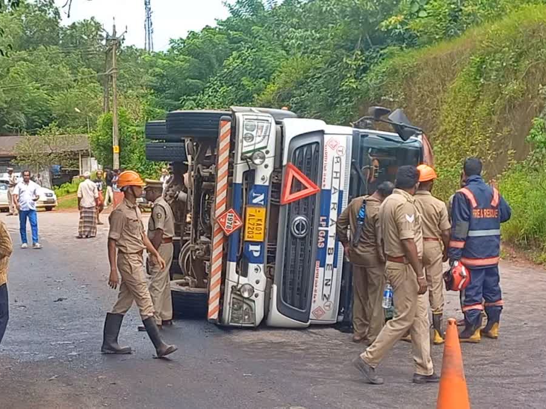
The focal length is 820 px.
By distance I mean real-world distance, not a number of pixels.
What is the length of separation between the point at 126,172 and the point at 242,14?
113 feet

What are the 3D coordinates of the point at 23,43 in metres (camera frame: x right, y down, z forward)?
(-20.29, -13.12, 66.41)

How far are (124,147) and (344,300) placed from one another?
29.6 meters

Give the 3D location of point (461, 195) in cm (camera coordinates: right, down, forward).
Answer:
(179, -9, 776)

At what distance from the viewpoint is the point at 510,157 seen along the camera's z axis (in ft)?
56.3

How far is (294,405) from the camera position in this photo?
5.81m

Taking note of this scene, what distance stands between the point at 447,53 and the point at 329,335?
46.8 feet

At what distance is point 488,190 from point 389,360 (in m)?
1.94

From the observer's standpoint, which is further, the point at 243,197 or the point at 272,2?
the point at 272,2

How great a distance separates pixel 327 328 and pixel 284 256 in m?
0.95

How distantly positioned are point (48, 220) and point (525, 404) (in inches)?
822

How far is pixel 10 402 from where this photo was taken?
6.03m

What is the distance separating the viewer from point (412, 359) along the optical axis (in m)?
7.18

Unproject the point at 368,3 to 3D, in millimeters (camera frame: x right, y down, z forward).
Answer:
(2881, -6054, 24710)

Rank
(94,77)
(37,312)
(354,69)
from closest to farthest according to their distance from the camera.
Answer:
(37,312), (354,69), (94,77)

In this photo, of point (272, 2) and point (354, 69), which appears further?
point (272, 2)

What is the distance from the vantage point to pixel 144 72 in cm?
5600

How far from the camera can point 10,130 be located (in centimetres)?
5596

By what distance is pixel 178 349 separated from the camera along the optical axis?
7.62 m

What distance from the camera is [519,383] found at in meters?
6.36

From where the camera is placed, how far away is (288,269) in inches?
317

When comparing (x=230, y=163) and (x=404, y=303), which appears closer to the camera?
(x=404, y=303)

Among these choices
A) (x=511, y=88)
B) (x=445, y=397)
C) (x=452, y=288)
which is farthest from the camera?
(x=511, y=88)
